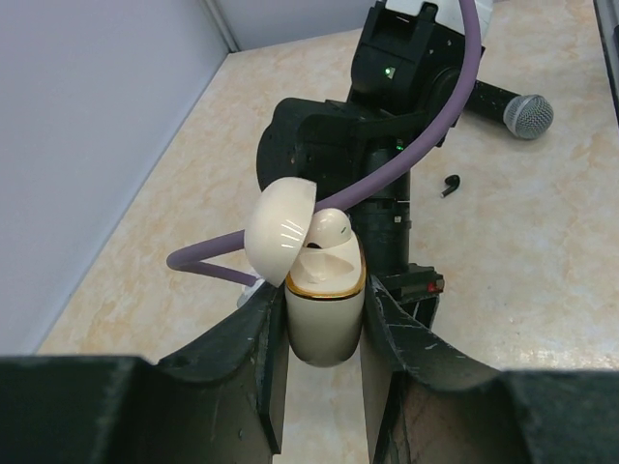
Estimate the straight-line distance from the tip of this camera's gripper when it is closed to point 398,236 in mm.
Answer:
182

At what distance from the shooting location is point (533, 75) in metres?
0.57

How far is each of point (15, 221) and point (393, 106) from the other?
1.811 ft

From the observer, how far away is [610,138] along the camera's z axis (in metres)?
0.46

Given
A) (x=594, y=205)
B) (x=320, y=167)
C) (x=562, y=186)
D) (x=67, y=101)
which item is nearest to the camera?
(x=320, y=167)

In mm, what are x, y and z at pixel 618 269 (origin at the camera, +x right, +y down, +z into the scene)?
(286, 35, 374)

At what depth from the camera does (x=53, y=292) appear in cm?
62.8

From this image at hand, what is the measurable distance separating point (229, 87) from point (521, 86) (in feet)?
1.81

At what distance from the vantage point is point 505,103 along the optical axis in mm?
502

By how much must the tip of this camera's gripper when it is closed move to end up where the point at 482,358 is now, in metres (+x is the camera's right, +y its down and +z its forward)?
(0.151, 0.095, 0.221)

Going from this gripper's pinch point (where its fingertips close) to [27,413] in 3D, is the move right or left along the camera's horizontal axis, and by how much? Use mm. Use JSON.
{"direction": "left", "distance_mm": 27}

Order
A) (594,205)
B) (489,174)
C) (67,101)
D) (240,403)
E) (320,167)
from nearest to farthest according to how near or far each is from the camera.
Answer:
(240,403) < (320,167) < (594,205) < (489,174) < (67,101)

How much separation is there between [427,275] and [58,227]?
0.56 m

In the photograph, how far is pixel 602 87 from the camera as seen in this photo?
0.51 meters

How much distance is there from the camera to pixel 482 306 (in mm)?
399

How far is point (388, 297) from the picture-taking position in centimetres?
11.7

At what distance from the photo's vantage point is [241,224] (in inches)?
23.29

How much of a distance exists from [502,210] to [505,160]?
0.253ft

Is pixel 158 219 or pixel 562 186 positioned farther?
pixel 158 219

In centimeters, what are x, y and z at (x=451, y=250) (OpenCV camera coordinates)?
(15.4, 2.1, 44.8)

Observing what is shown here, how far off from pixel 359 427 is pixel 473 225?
244 mm

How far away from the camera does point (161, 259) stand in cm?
60.4

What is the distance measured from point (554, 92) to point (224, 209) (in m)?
0.48

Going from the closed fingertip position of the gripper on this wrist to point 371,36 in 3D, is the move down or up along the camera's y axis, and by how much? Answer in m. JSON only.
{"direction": "up", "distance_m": 0.157}

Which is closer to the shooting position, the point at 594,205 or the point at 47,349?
the point at 594,205

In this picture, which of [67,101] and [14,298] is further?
[67,101]

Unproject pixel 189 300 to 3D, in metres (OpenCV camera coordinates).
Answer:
(-0.153, 0.087, 0.538)
